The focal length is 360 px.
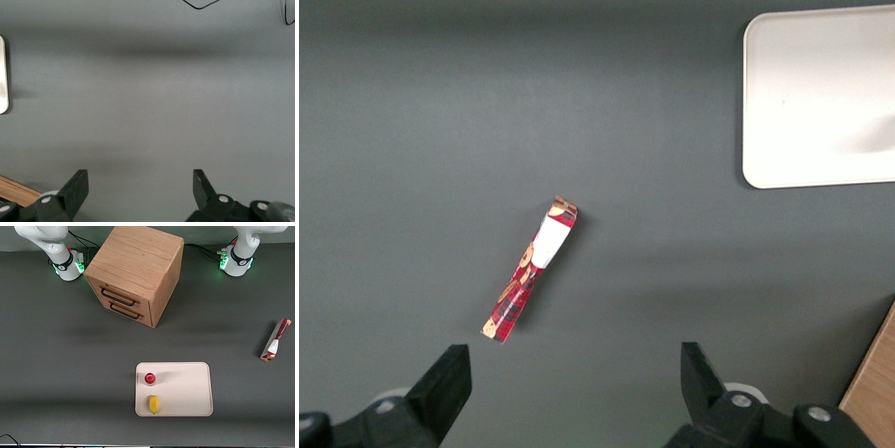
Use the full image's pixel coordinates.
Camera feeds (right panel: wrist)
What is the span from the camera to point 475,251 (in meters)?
0.622

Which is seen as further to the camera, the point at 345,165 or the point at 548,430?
the point at 548,430

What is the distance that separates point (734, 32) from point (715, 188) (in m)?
0.242

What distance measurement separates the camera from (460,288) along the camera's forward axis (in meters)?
0.634

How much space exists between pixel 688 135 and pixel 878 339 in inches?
19.40

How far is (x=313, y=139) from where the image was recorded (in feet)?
1.932

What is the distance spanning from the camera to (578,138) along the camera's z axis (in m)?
0.588

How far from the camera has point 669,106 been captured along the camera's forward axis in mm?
577

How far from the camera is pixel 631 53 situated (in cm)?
56.5

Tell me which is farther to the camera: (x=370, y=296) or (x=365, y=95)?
(x=370, y=296)

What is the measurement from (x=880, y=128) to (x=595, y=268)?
0.517 meters

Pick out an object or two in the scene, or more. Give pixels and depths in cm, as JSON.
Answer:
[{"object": "tray", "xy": [820, 104], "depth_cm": 57.5}, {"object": "red cookie box", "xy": [533, 269], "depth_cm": 53.0}]

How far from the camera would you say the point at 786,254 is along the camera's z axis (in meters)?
0.619

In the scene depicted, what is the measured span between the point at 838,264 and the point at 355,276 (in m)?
0.844

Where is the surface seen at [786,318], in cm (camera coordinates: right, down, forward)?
(33.3, 15.8, 64.0)

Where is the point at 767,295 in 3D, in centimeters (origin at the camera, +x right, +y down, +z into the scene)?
(29.4, 11.8, 63.3)

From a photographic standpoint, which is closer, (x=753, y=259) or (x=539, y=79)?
(x=539, y=79)

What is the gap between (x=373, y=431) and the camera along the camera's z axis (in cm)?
9.3
